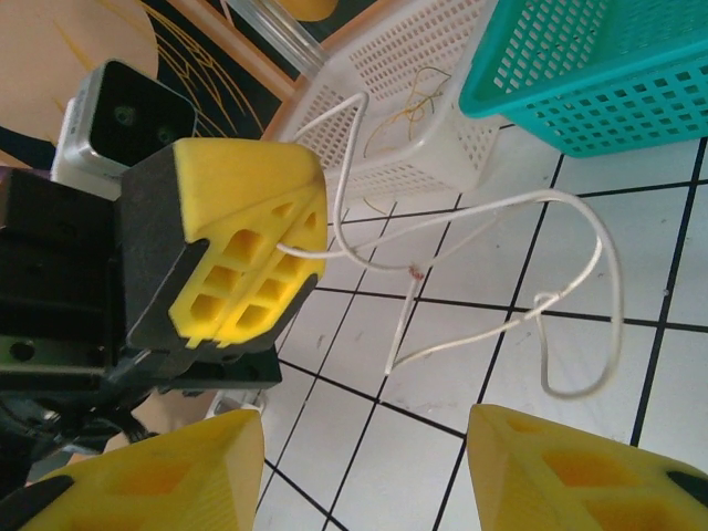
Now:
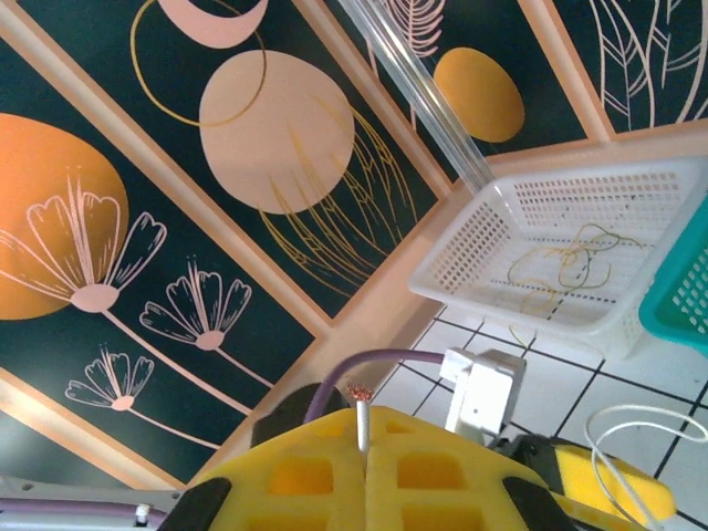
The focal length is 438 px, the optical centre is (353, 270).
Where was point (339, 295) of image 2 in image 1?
hidden
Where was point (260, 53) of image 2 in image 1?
out of view
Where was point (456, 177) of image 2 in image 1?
[296, 74]
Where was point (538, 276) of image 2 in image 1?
[392, 144]
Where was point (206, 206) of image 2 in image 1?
out of view
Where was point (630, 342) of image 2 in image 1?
[476, 164]
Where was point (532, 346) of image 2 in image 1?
[394, 213]
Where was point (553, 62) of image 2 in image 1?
out of view
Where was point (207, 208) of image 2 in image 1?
out of view
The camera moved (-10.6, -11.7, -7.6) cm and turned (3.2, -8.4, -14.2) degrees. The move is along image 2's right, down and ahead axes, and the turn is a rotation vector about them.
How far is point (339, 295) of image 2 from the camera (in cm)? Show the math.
Match in image 1: hidden, so can't triangulate
Estimated depth ≈ 76.9 cm
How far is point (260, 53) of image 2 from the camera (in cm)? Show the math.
Match in image 1: out of view, so can't triangulate
Estimated depth ≈ 66.6 cm
